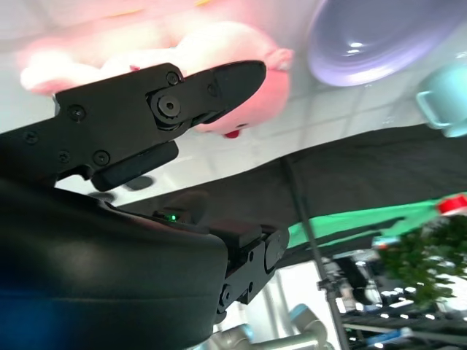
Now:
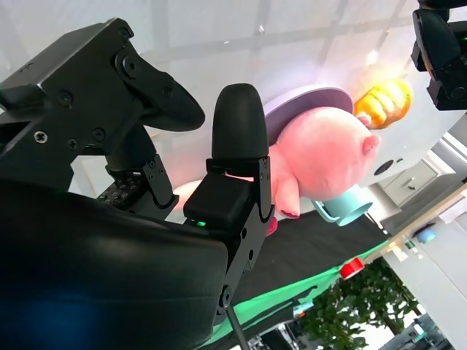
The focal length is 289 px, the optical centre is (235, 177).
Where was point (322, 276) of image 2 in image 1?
[414, 207]
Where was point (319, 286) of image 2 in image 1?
[408, 219]
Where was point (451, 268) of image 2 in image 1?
out of view
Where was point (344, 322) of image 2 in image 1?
[430, 270]
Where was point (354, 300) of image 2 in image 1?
[447, 250]
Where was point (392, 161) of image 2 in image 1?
out of view
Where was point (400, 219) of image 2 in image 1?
out of view
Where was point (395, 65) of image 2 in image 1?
out of view
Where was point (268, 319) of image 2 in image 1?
[344, 243]
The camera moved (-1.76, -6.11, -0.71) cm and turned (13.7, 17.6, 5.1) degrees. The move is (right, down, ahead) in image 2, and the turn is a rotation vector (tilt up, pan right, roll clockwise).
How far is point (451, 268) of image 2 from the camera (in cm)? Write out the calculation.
In image 1: out of view, so can't triangulate
Estimated depth ≈ 197.0 cm
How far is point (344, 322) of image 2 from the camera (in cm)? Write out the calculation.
In image 1: (430, 270)
Lens distortion: small
Without the rotation = (430, 270) rotated by (-13.7, -17.6, -5.1) degrees = (341, 319)
Disparity in x = 341 − 344 = -3 px, too small to triangulate
Estimated depth ≈ 393.0 cm
